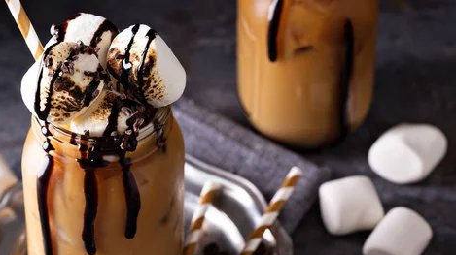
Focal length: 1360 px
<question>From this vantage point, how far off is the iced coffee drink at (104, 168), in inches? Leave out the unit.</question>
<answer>27.0</answer>
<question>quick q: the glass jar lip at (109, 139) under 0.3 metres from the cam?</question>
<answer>No.</answer>
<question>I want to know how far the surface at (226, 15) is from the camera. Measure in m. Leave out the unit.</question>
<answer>1.016</answer>
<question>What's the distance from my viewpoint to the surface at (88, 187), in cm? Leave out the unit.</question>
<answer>69.0</answer>
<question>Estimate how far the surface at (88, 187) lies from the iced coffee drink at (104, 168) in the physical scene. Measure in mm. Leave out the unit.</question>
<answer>13</answer>
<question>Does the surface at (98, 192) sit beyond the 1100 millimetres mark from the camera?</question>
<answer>No.</answer>
